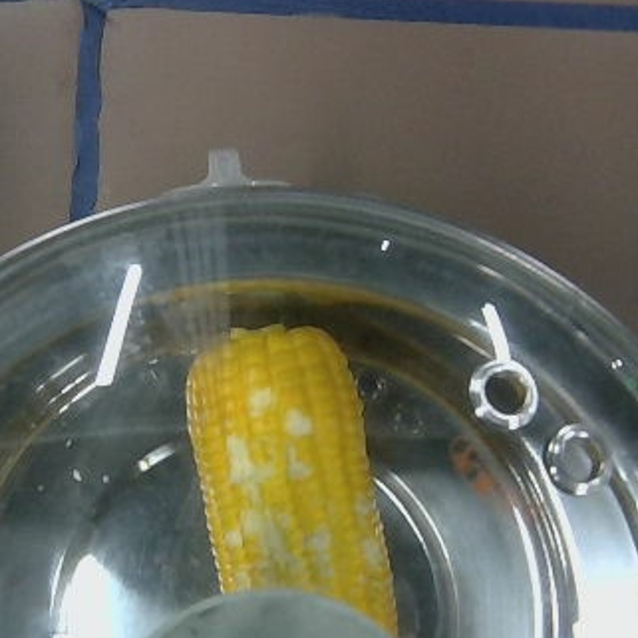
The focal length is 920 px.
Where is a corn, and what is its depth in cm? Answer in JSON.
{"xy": [271, 394], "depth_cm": 25.7}
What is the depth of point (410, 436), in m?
0.290
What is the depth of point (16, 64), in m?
0.360
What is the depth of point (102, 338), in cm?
24.8
